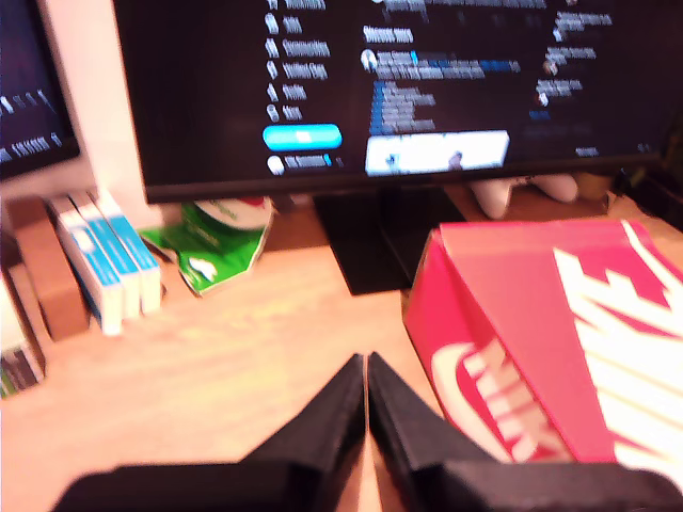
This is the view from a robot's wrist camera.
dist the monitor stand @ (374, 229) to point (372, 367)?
0.485m.
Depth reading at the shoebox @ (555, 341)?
0.336m.
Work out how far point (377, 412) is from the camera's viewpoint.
0.105m.
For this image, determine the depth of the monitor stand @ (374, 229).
0.601m.
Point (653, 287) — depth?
0.400m.
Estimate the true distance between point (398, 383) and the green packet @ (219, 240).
0.457m.
